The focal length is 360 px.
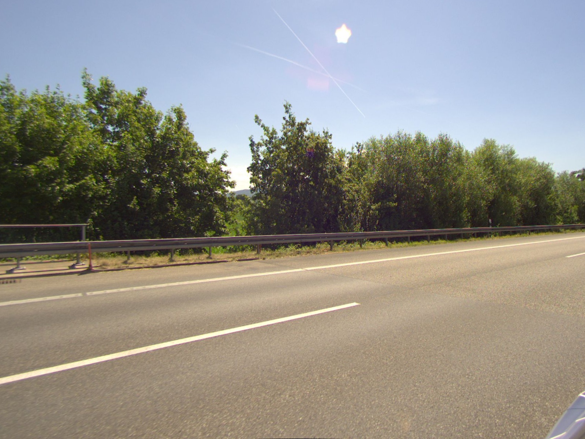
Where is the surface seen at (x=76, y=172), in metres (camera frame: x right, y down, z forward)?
(-8.53, -1.81, 14.51)

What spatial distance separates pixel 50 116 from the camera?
536 inches

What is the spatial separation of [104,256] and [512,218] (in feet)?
120

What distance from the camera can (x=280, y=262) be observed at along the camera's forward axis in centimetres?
1199

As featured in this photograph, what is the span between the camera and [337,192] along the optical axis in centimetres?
2277

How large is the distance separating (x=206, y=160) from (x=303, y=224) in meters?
6.13

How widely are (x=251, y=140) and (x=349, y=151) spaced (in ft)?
31.7

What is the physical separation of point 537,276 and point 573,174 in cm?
5487

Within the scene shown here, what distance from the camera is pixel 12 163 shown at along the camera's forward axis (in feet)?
42.6

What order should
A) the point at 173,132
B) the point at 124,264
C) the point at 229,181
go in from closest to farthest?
the point at 124,264, the point at 173,132, the point at 229,181

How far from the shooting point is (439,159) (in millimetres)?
25398

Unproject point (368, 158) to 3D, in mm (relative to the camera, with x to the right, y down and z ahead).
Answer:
(6319, -4809, 29812)

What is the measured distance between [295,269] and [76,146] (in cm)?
1053

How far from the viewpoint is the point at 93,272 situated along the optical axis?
982 centimetres

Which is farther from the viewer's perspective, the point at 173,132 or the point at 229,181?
the point at 229,181

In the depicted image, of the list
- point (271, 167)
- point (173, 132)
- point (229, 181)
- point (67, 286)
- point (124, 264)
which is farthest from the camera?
point (271, 167)

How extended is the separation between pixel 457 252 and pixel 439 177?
1081 cm

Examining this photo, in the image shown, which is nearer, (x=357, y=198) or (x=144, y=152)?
(x=144, y=152)

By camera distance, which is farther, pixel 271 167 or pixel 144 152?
pixel 271 167

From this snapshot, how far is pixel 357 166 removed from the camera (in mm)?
25375

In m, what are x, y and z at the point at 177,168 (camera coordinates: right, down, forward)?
(-5.81, -2.50, 18.42)

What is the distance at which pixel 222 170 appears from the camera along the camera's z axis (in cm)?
1932

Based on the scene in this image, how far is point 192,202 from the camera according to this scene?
17.5 m
